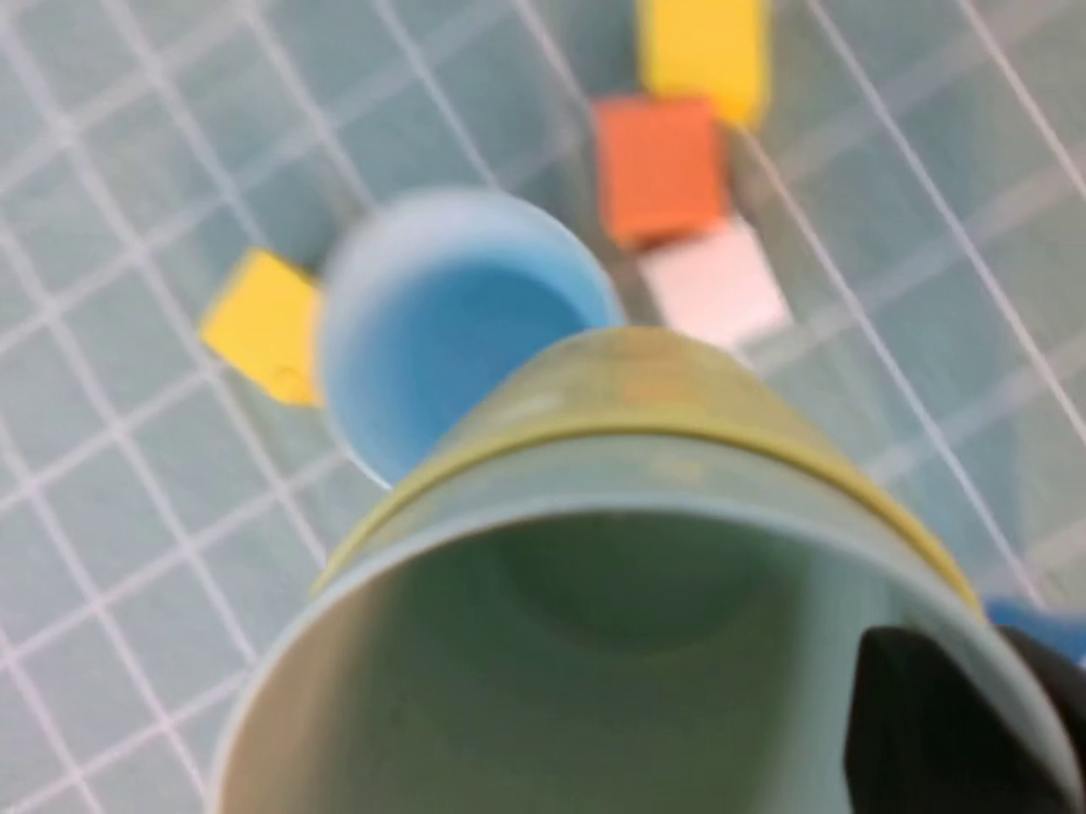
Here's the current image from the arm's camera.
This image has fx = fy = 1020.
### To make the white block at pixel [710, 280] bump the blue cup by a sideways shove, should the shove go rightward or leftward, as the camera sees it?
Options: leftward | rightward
leftward

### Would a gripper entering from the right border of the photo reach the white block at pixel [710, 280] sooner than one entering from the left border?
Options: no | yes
yes

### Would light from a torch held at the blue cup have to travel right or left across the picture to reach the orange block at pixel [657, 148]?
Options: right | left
right

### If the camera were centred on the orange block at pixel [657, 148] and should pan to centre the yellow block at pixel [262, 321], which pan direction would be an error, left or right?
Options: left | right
right

